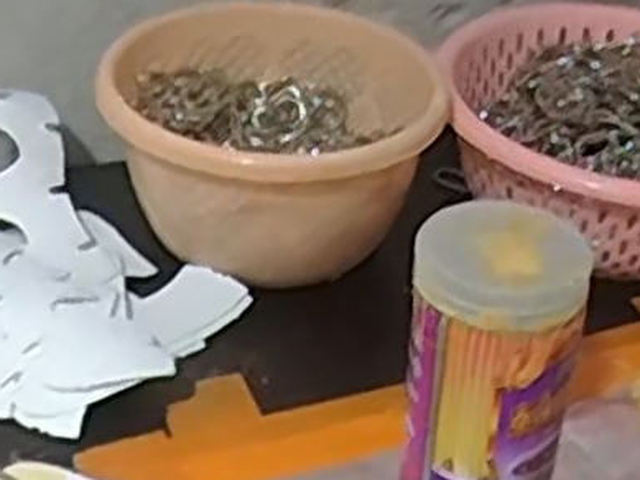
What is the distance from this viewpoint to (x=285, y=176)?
0.55 meters

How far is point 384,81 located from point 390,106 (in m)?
0.01

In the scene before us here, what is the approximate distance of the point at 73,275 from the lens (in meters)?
0.59

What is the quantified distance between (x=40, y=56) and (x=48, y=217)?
0.333 feet

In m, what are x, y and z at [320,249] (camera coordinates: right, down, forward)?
(0.000, 0.004, 0.587)

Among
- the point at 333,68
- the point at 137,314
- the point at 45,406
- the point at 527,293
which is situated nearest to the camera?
the point at 527,293

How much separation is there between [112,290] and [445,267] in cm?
21.9

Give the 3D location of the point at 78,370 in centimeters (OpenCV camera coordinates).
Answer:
(-10.8, 5.9, 53.5)

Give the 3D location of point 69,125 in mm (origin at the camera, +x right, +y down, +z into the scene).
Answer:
(-143, -65, 683)

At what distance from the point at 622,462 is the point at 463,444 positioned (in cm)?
10.6

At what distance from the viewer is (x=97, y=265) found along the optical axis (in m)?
0.60

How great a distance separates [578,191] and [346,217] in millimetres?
116

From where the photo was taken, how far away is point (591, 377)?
0.57m

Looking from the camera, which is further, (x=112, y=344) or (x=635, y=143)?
(x=635, y=143)

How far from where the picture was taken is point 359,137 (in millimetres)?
659

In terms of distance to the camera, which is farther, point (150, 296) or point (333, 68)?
point (333, 68)

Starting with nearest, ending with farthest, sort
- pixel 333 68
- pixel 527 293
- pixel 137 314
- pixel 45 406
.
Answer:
pixel 527 293, pixel 45 406, pixel 137 314, pixel 333 68

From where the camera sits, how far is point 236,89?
669mm

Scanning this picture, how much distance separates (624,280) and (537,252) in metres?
0.21

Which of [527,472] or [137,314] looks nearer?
[527,472]

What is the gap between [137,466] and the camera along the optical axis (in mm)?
508

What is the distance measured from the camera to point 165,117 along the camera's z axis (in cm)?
60.6

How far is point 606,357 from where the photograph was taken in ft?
1.91
